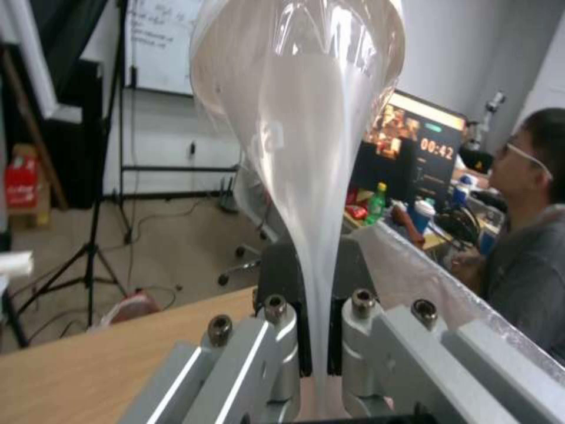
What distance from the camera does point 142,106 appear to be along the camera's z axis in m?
2.283

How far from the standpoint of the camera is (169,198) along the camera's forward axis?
265.6cm

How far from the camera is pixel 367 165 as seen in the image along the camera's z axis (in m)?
1.335

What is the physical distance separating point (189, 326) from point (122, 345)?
123 millimetres

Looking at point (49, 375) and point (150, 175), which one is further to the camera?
point (150, 175)

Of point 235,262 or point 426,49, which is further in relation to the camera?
point 426,49

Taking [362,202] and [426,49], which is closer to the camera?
[362,202]

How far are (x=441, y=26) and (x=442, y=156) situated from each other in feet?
9.148

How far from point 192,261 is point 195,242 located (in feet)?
0.639

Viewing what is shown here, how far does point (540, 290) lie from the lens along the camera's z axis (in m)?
0.742

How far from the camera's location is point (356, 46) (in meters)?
0.134

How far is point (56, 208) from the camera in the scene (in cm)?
217.4

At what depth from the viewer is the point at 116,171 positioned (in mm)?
2343

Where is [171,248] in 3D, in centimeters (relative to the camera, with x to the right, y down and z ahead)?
(-80.8, 18.4, 211.0)

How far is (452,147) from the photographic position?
4.018ft

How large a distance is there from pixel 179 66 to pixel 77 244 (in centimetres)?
118.2

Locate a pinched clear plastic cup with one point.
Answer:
(300, 118)

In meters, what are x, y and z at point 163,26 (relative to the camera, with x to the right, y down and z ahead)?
(-0.827, -0.984, 1.993)
